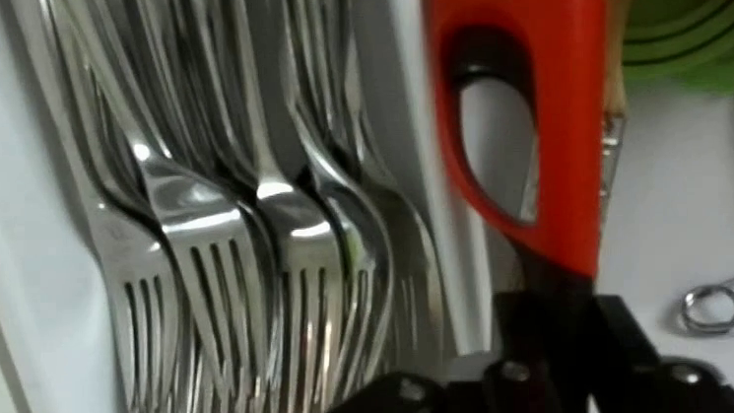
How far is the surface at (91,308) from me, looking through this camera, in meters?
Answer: Around 0.221 m.
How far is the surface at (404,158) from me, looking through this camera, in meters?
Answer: Around 0.202 m.
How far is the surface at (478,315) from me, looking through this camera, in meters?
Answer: Around 0.191 m.
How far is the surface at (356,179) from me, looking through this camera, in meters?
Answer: Around 0.207 m.
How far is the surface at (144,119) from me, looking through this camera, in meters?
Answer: Around 0.202 m.
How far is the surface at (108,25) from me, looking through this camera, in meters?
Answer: Around 0.194 m.
